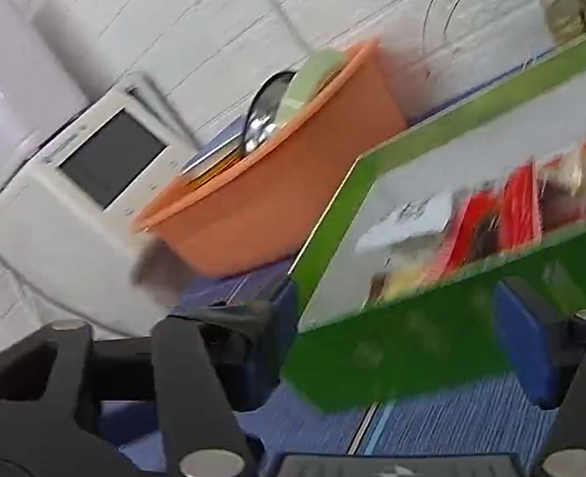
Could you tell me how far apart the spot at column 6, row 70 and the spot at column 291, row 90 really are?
21.5 inches
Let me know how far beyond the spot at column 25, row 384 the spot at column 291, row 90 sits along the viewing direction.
18.5 inches
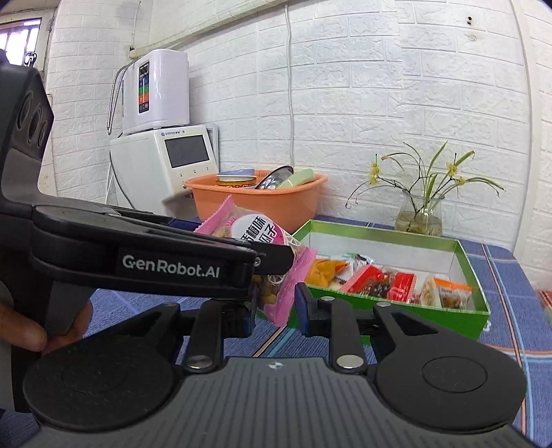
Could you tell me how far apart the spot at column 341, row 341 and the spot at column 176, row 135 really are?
32.2 inches
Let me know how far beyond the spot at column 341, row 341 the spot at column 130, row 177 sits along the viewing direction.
30.1 inches
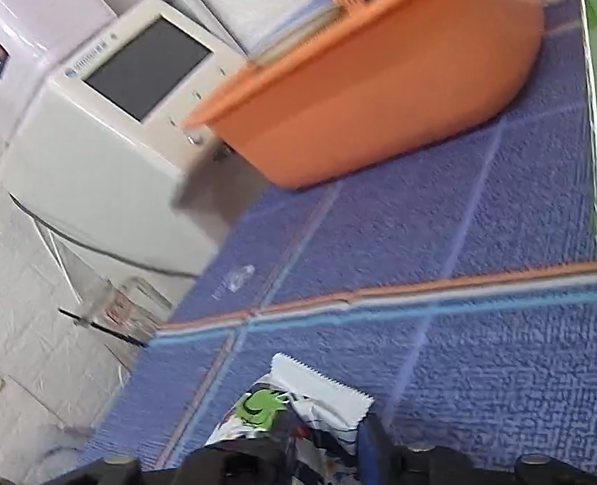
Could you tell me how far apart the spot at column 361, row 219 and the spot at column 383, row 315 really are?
4.4 inches
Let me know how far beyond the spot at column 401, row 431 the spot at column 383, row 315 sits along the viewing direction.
2.7 inches
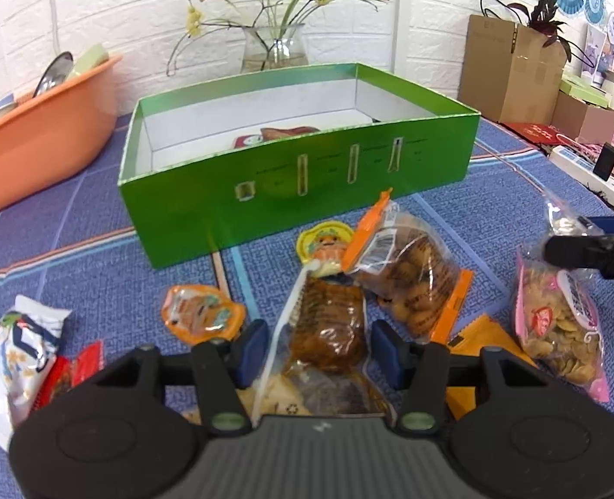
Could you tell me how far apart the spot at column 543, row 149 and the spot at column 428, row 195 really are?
19.4 inches
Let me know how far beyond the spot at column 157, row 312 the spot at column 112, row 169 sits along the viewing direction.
5.7 inches
